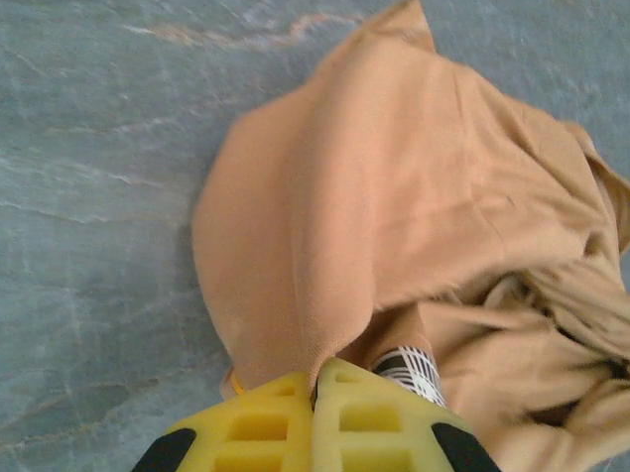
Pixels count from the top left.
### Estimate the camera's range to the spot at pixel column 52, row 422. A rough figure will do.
17 cm

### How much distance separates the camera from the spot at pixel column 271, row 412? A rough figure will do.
7 cm

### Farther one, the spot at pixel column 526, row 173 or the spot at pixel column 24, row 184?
The spot at pixel column 526, row 173

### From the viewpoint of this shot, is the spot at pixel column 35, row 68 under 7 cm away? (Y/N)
N

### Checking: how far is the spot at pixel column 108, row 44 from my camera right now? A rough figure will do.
19 cm

